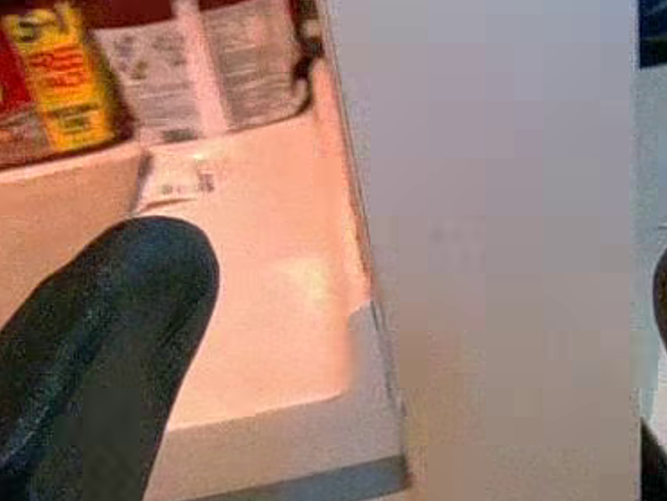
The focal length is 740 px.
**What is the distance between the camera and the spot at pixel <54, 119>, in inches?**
about 22.5 in

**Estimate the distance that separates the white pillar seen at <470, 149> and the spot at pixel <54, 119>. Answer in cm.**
about 44.0 cm

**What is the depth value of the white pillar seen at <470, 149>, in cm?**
about 22.1 cm

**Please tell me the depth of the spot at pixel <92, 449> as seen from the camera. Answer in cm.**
about 7.1 cm

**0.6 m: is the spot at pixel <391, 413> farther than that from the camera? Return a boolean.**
false

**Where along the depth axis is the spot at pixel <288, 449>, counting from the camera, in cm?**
about 27.0 cm

